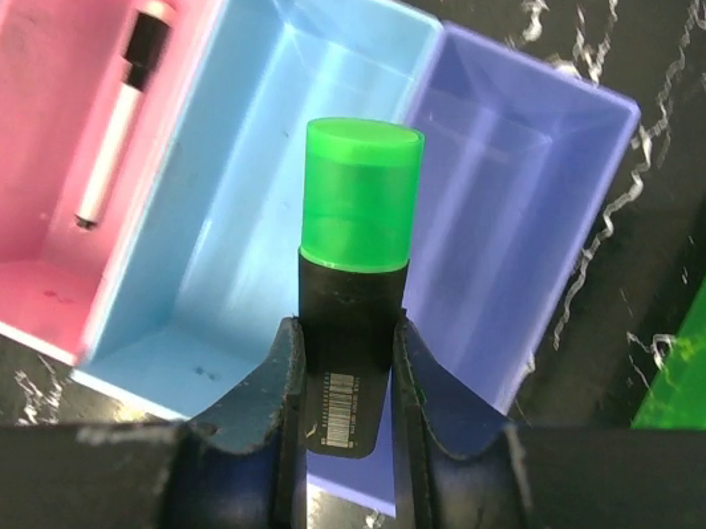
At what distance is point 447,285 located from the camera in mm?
252

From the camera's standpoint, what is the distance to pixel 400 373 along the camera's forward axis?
0.366 feet

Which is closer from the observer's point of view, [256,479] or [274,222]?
[256,479]

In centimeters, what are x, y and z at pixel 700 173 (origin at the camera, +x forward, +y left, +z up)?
(24.4, -16.6, 4.4)

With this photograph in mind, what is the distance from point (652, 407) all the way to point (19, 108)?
31.6cm

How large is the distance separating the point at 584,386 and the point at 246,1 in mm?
230

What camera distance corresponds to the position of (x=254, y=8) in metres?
0.201

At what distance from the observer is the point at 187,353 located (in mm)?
241

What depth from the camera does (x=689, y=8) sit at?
0.780ft

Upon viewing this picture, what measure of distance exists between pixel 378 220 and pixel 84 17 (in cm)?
18.8

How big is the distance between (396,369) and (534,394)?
0.161 m

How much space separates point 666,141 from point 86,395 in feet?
1.039

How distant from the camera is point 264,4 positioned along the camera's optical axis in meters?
0.208

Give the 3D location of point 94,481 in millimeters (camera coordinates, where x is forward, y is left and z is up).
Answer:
(33, 16, -14)

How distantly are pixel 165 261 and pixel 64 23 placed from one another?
0.105m

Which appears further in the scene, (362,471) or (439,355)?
(439,355)

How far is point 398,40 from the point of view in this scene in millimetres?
202

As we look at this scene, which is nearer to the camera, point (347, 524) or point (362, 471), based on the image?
point (362, 471)

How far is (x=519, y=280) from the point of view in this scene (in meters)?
0.217

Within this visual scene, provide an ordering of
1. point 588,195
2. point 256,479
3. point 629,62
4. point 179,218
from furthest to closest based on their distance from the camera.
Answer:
point 629,62 > point 179,218 > point 588,195 > point 256,479

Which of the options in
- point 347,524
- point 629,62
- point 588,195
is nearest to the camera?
point 588,195

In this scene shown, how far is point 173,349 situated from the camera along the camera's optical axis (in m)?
0.237

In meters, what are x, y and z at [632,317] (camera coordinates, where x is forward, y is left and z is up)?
(0.251, -0.137, -0.026)
